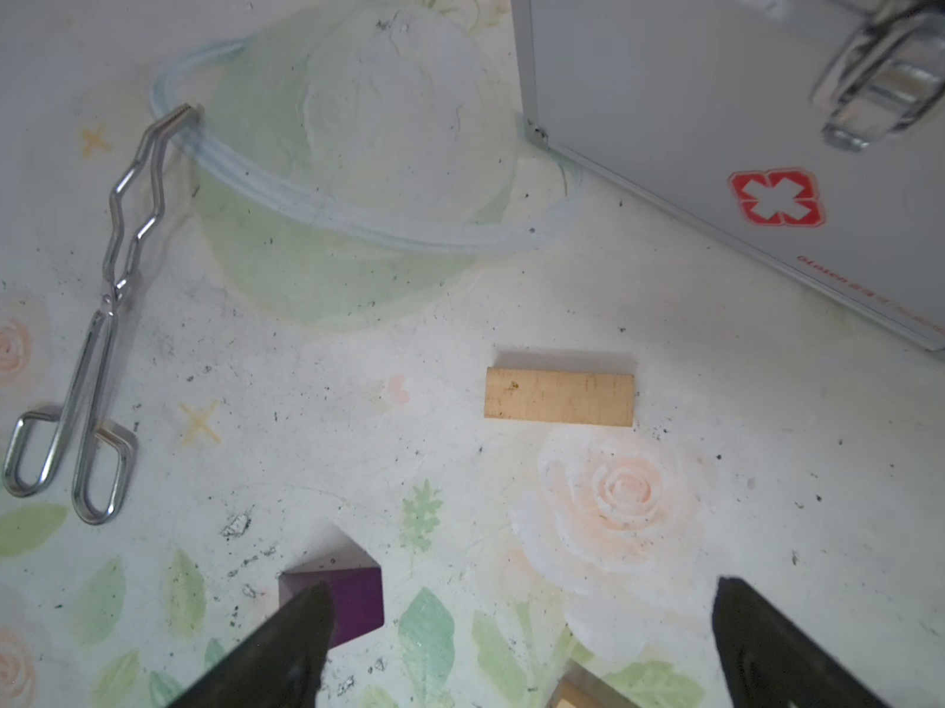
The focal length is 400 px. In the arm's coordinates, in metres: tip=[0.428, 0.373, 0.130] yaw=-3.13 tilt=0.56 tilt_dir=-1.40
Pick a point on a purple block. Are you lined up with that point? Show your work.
Purple block: at (357, 586)
Spot straight below the gripper: (543, 497)
Error right in the picture ≈ -0.095 m
Error up in the picture ≈ -0.041 m
Picture right, in the arm's axes = (cos(yaw), sin(yaw)) = (cos(-3.13), sin(-3.13)) = (-1.000, -0.012)
Picture up, in the arm's axes = (-sin(yaw), cos(yaw)) = (0.012, -1.000)
Move = error right × picture right + error up × picture up = -0.095 × (-1.000, -0.012) + (-0.041) × (0.012, -1.000) = (0.095, 0.042) m
Target = tip + move = (0.428, 0.373) + (0.095, 0.042) = (0.523, 0.415) m
Distance to move = √(0.095² + 0.042²) = 0.104 m
Lined up (within 0.02 m)? 0.104 ≥ 0.02, so no
